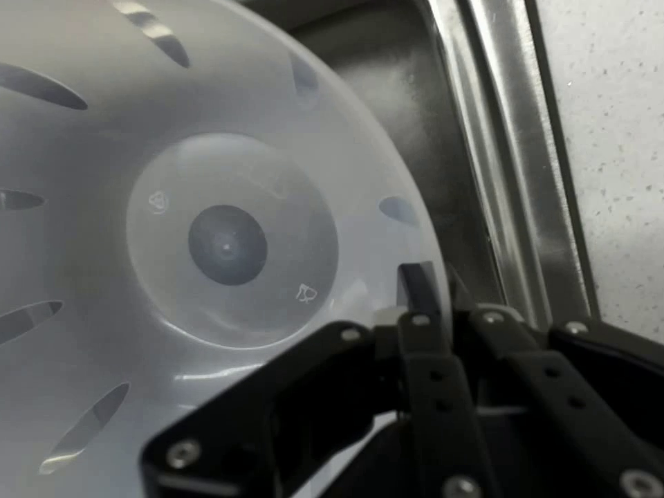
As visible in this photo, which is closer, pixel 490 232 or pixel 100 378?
pixel 100 378

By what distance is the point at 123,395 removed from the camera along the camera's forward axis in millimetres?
236

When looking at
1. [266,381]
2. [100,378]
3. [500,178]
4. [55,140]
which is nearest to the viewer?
[266,381]

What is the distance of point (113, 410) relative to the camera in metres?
0.23

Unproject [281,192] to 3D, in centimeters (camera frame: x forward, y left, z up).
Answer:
(22.7, 2.3, 2.5)

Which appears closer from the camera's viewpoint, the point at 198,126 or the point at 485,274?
the point at 198,126

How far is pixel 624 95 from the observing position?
27.1cm

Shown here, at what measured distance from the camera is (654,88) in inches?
10.50

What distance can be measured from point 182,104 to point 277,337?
0.381 ft

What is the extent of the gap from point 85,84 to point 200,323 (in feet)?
0.39

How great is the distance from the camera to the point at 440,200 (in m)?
0.32

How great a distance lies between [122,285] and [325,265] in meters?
0.10

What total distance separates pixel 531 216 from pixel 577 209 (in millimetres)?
25

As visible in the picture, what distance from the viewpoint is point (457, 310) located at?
0.13 m

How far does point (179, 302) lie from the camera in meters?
0.25

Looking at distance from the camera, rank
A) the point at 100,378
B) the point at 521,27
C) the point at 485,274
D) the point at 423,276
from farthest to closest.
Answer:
the point at 485,274 → the point at 521,27 → the point at 100,378 → the point at 423,276

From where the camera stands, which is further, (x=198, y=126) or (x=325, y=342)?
(x=198, y=126)

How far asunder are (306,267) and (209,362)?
0.07 m

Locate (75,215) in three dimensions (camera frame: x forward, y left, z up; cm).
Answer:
(23.1, 11.7, 1.5)

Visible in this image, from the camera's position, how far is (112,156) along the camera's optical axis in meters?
0.23

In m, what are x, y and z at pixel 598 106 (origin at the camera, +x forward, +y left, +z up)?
(0.276, -0.147, 0.078)

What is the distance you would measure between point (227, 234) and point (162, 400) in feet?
0.28

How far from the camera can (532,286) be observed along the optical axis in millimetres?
311
